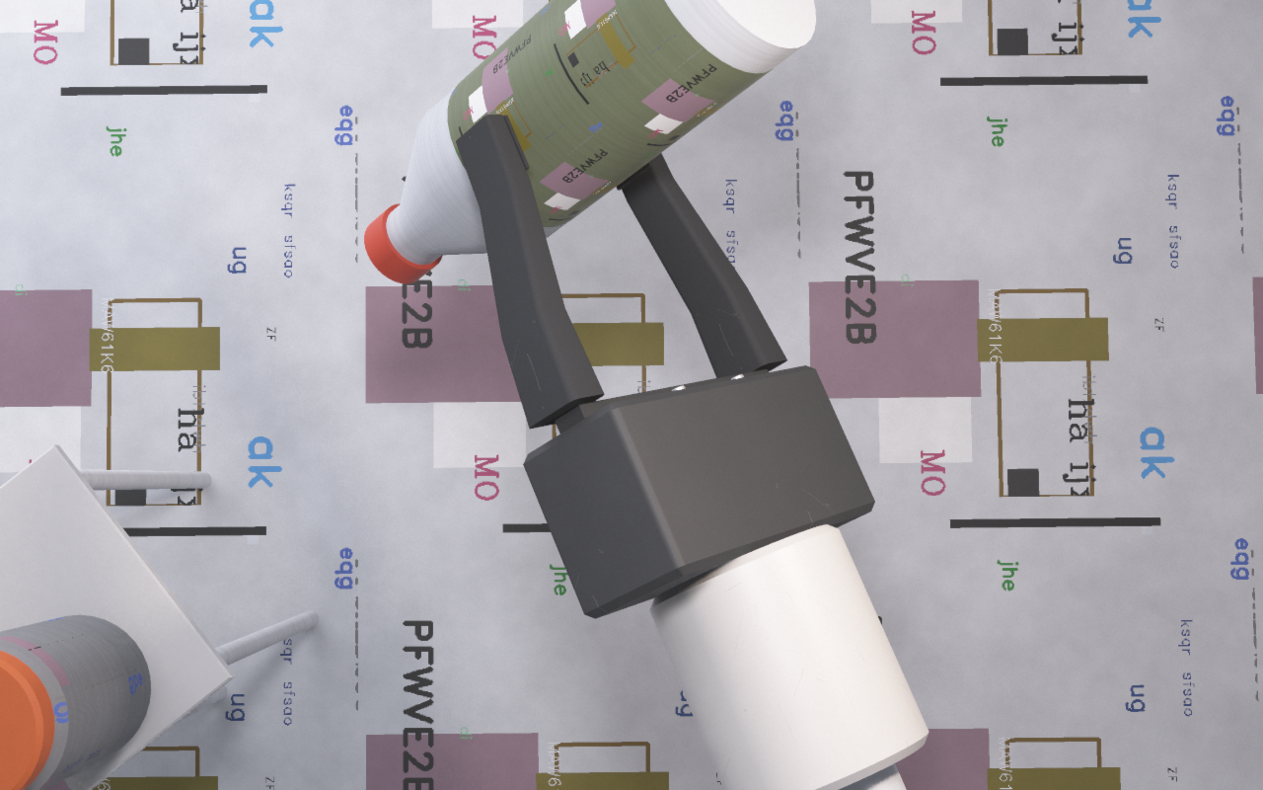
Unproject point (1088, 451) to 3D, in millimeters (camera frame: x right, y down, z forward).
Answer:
(278, 35, 940)

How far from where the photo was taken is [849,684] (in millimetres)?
496

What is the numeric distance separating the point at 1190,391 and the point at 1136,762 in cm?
22.7

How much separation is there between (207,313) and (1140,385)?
1.876 feet

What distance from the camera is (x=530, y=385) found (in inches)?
20.00

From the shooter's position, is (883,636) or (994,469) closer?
(883,636)

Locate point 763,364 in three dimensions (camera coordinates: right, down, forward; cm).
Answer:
(4.9, -1.1, 57.7)

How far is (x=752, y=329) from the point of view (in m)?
0.58

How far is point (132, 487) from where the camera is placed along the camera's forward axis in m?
0.80

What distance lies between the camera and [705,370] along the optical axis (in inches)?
37.12

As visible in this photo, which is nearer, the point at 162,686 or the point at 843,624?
the point at 843,624

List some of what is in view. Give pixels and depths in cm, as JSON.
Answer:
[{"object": "bottle", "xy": [581, 110], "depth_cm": 52.2}]

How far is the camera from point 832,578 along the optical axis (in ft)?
1.67

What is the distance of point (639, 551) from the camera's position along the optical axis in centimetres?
48.8

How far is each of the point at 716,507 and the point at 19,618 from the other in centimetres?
36.7

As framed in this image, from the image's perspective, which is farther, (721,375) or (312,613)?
(312,613)

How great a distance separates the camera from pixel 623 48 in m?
0.50

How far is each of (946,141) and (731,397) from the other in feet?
1.55
